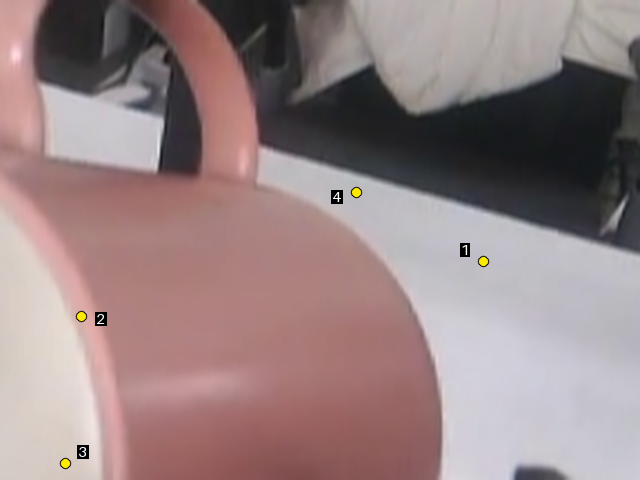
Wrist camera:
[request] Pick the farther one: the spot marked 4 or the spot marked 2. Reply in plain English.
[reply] Looking at the spot marked 4 and the spot marked 2, the one further back is the spot marked 4.
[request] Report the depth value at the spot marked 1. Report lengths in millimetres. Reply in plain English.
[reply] The camera's distance to the spot marked 1 comes out to 690 millimetres.
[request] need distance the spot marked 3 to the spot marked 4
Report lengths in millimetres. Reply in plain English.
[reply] Measured in 3D, the distance from the spot marked 3 to the spot marked 4 is 635 millimetres.
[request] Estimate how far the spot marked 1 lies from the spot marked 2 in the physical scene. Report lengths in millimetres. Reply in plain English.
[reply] The spot marked 2 and the spot marked 1 are 587 millimetres apart.
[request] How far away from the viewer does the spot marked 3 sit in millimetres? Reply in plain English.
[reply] The spot marked 3 sits 116 millimetres from the camera.
